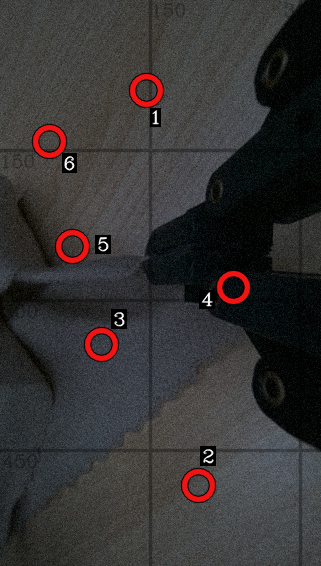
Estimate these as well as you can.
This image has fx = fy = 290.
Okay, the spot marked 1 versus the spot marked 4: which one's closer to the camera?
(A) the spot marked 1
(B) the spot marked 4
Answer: B
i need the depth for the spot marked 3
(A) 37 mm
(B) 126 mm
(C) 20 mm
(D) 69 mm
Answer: B
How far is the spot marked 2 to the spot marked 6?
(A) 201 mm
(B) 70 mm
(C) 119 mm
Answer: A
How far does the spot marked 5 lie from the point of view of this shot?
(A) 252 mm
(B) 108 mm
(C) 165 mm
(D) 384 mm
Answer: C
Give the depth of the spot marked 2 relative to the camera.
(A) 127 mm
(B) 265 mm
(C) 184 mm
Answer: A
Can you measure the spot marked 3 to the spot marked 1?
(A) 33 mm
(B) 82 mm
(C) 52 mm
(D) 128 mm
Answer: D
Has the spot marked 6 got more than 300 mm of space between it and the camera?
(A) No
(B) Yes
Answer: A
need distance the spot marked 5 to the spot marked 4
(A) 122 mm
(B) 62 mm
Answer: A
